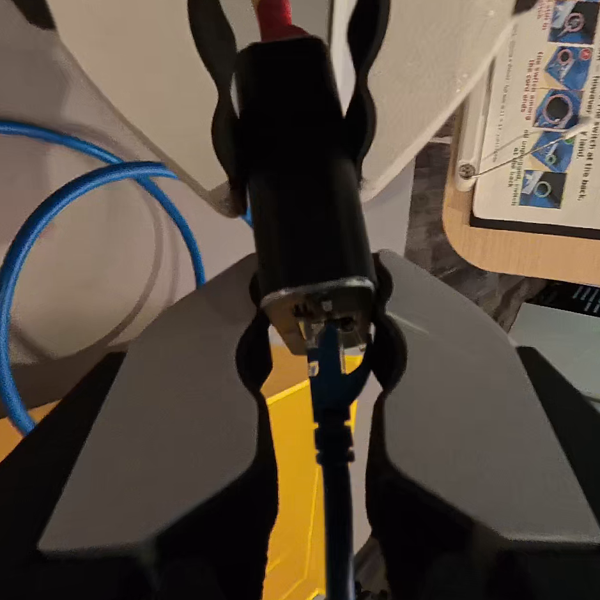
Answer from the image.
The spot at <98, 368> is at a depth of 93 millimeters.
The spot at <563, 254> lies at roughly 388 millimeters from the camera.
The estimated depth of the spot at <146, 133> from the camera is 95 millimeters.
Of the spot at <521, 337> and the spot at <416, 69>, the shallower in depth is the spot at <416, 69>.
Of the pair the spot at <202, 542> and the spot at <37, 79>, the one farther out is the spot at <37, 79>.
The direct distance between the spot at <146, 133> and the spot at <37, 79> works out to 209 millimeters.
